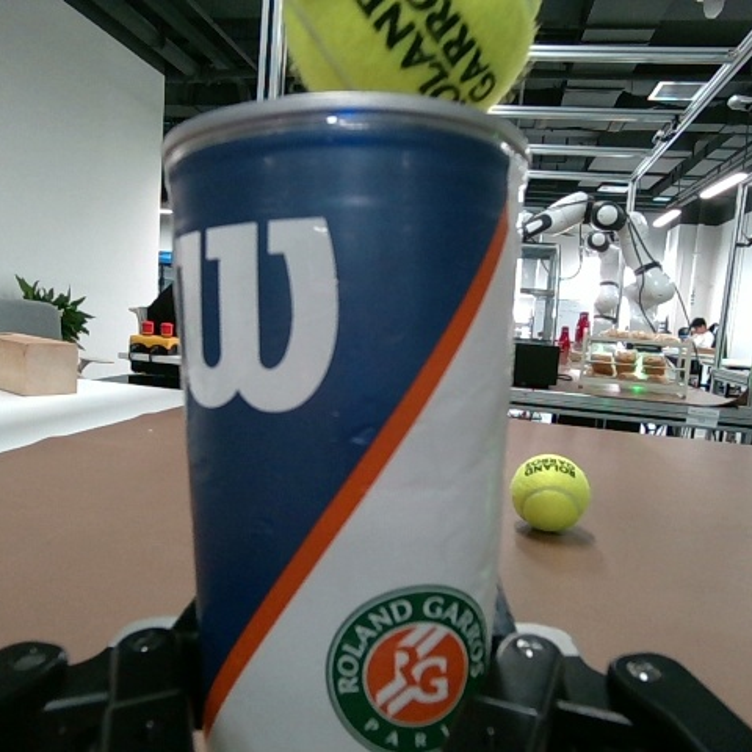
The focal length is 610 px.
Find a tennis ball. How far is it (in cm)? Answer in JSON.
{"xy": [461, 50], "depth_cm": 9.9}
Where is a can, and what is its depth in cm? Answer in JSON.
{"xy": [347, 243], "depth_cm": 8.7}
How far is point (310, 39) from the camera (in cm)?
10.3
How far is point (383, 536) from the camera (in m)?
0.10
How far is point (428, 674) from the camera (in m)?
0.10
